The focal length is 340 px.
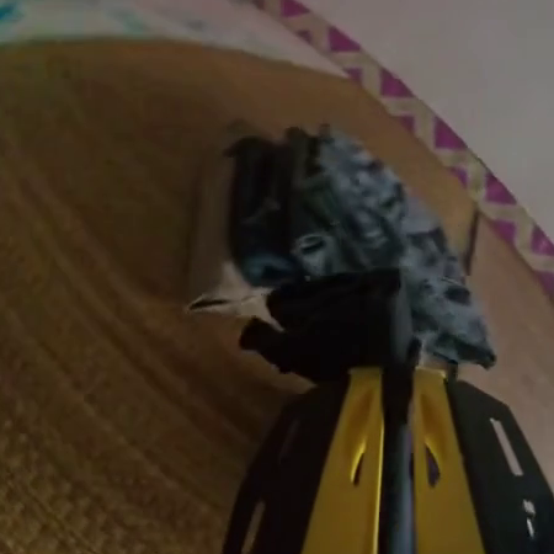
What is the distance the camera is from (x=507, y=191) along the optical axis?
1.473 meters

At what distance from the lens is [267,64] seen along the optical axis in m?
1.095

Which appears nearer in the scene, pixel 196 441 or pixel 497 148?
pixel 196 441

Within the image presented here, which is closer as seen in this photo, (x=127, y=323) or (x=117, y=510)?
(x=117, y=510)

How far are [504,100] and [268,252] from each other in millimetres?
1623

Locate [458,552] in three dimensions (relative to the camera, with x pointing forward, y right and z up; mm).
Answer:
(45, 31, -52)

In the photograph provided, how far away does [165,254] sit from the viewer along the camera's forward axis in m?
0.411

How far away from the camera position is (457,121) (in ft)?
4.895

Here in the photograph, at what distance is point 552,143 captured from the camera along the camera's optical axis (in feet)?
4.187

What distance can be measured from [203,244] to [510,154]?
164.2 centimetres

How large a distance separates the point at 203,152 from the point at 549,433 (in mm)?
951

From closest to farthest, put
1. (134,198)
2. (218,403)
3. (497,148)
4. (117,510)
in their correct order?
(117,510) < (218,403) < (134,198) < (497,148)

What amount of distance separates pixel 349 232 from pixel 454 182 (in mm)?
1408

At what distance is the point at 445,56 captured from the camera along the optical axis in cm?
140.7

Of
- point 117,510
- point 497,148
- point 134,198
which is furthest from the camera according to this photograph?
point 497,148

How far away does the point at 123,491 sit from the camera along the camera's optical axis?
0.234m

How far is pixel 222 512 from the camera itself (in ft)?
0.815

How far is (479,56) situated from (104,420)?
1.877m

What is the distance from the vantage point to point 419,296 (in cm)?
40.0

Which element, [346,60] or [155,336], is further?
[346,60]

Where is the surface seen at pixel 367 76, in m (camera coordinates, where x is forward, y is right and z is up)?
(1.629, 0.368, 1.030)

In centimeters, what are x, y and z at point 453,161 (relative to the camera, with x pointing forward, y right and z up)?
(157.1, 82.2, 61.8)

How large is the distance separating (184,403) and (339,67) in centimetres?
184.3
